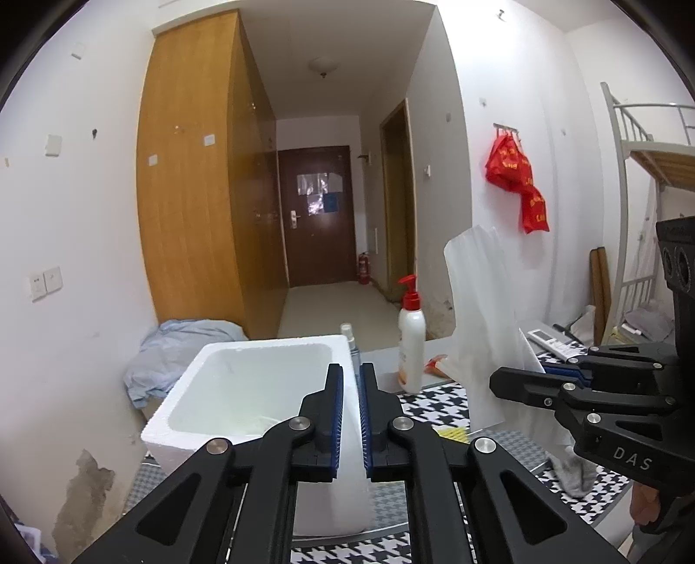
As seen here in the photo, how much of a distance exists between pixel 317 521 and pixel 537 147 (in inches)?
79.03

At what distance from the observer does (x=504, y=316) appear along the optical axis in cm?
13.0

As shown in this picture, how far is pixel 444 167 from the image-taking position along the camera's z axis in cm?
147.4

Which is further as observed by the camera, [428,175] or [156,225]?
[428,175]

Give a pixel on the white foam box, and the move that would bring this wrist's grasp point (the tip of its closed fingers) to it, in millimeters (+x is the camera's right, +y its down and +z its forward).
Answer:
(243, 391), offset (-133, 78, 174)

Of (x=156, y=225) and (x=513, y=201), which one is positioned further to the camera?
(x=513, y=201)

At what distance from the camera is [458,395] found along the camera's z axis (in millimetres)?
411

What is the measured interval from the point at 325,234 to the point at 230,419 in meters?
3.656

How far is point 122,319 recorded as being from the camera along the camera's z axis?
956mm

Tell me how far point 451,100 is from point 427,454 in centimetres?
175.2

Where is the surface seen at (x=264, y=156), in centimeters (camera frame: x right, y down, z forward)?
(-84.8, -144.4, 227.5)

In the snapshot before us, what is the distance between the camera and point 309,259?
12.576 ft

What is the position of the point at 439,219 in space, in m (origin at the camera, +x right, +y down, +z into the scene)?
(0.606, -0.556, 1.679)

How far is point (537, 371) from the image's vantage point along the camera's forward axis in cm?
12.1

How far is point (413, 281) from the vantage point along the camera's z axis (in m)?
0.397

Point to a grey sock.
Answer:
(574, 473)

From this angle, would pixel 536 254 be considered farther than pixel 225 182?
Yes

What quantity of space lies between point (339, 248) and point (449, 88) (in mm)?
2865

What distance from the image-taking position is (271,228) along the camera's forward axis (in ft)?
8.548
